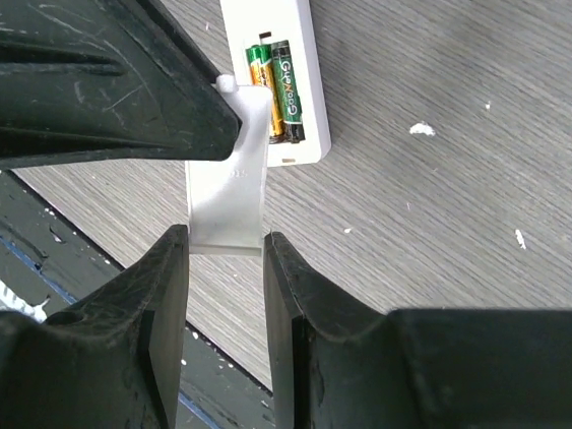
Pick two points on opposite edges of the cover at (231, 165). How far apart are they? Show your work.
Actual size ≈ 2.5 cm
Opposite edges: (185, 163), (266, 168)
Apparent size = √((266 - 185)² + (168 - 163)²) = 81 px
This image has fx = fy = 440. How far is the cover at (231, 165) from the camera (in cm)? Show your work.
Distance = focal length × actual size / apparent size = 440 × 2.5 / 81 = 13.6 cm
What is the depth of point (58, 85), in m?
0.101
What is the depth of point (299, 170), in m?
0.228
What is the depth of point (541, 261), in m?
0.192
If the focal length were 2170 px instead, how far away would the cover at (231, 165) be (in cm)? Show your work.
Distance = focal length × actual size / apparent size = 2170 × 2.5 / 81 = 67.0 cm
